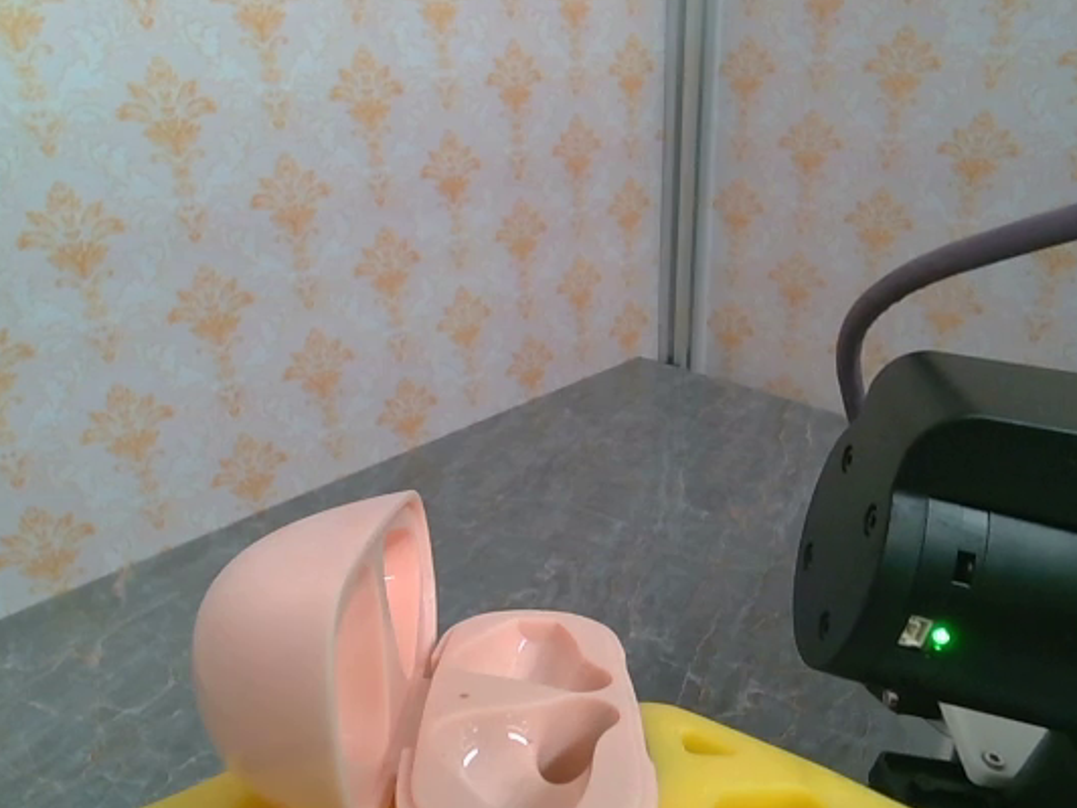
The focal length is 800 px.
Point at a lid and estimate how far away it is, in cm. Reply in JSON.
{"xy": [318, 620], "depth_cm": 6.0}
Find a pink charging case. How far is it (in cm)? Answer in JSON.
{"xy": [503, 738], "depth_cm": 6.9}
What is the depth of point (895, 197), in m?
0.670
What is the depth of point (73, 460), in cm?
50.8
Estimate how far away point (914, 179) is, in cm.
65.4
